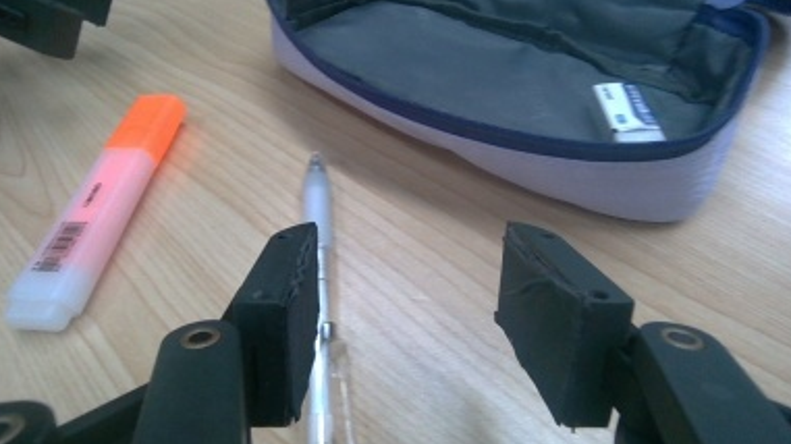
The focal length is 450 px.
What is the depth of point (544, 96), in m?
0.206
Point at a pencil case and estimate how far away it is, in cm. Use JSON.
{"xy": [576, 81], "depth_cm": 21.3}
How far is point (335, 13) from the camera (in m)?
0.267
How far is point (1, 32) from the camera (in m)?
0.198
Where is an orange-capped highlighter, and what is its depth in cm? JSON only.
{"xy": [50, 289], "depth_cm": 15.5}
